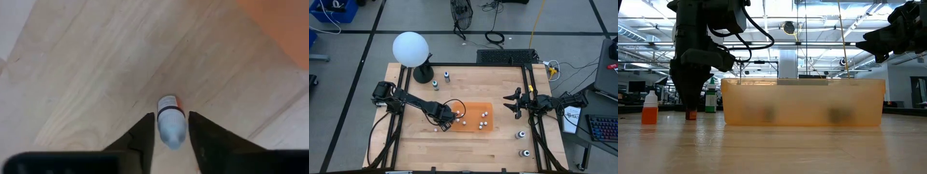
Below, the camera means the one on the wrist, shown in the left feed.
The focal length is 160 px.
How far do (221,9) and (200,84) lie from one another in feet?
0.17

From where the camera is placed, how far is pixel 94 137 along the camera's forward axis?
0.436 feet

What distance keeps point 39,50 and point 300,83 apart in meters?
0.20

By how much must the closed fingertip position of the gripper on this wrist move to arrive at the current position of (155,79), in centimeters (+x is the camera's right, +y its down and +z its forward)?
(-1.0, -2.6, 0.8)

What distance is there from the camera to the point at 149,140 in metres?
0.07

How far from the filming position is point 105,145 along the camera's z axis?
0.444 feet

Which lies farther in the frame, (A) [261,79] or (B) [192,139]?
(A) [261,79]

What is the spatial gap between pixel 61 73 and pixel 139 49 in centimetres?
6.3

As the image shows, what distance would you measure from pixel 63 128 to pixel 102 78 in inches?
2.27

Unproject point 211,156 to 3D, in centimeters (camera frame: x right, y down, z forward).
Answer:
(2.5, 3.1, 7.0)

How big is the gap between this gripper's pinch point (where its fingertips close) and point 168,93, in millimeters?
18

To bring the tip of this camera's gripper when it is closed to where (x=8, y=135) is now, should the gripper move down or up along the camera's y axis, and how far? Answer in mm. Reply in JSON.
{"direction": "down", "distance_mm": 22}

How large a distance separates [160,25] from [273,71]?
0.09 m

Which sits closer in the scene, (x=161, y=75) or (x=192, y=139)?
(x=192, y=139)

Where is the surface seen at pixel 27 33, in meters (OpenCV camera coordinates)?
(-0.092, -0.039, 0.110)

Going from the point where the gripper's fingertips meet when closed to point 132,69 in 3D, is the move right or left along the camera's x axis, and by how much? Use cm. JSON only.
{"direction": "left", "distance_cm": 2.7}

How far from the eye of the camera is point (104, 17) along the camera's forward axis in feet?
0.35

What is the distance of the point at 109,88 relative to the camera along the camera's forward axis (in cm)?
12.0

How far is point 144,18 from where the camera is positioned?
106 millimetres

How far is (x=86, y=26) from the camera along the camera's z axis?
10.8 cm

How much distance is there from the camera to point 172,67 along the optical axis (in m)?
0.12

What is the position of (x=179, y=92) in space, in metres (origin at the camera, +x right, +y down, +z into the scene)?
(0.018, 0.003, 0.120)

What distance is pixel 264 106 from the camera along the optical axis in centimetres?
12.2

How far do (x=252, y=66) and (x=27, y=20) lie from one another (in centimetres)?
16.3
